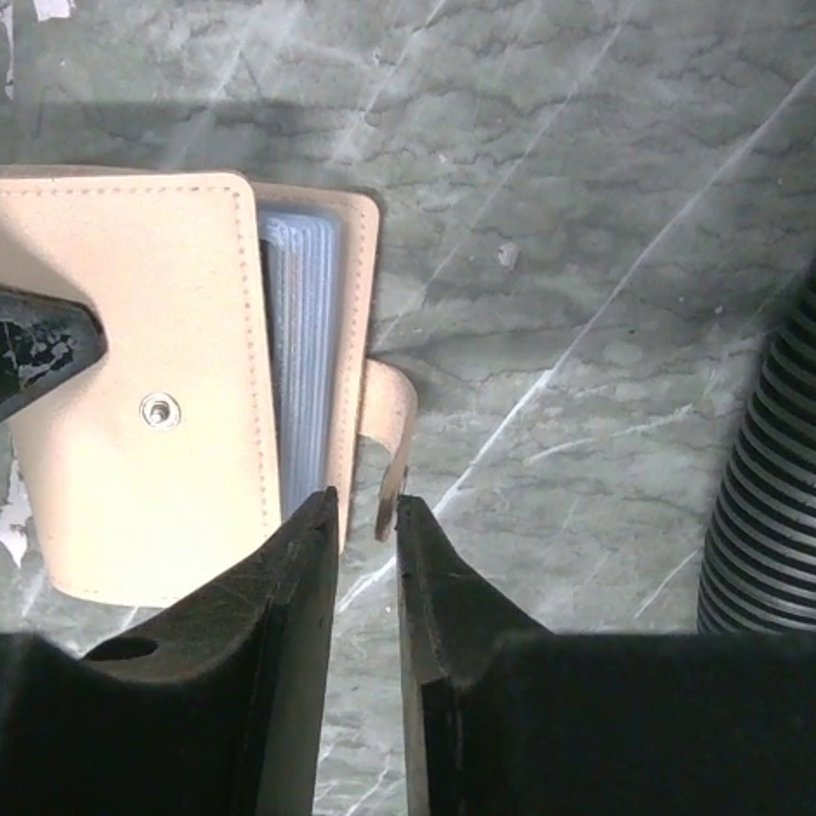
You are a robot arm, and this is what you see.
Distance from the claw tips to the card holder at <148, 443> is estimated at 2.2 inches.
